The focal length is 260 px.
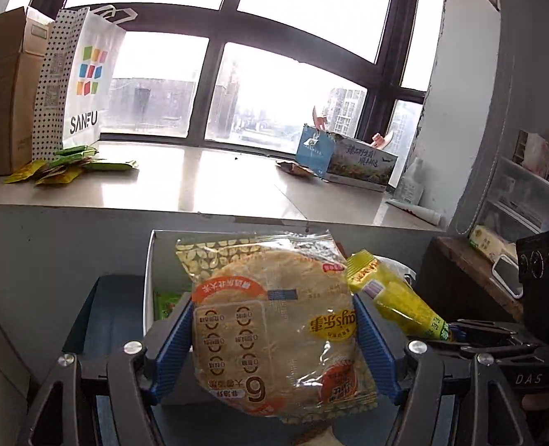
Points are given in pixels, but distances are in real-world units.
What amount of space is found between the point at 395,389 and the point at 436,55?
3.637ft

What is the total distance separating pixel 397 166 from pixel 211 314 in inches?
41.34

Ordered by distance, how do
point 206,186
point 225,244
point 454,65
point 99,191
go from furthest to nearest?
1. point 454,65
2. point 206,186
3. point 99,191
4. point 225,244

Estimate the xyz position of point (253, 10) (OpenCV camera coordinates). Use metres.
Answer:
(-0.077, -0.775, 0.686)

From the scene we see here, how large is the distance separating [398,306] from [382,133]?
42.89 inches

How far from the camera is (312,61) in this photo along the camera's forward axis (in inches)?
33.52

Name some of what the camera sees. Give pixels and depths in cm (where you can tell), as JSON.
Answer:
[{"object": "round rice-cracker pack", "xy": [277, 327], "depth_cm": 9.8}, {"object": "white box", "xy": [151, 261]}, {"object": "cluttered shelf", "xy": [528, 207]}]

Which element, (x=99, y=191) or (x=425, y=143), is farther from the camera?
(x=425, y=143)

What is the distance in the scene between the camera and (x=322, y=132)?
82.5 cm

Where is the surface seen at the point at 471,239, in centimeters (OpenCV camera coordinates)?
(67.4, 5.0, 67.8)

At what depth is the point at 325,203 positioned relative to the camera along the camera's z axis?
60.2 centimetres

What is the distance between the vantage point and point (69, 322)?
385 millimetres

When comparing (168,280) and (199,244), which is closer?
(199,244)

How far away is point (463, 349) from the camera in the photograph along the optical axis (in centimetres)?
11.4

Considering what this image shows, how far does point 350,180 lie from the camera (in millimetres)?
853

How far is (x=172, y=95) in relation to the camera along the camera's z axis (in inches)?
30.42

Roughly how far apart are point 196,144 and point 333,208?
568 mm

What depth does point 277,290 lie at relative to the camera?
107mm
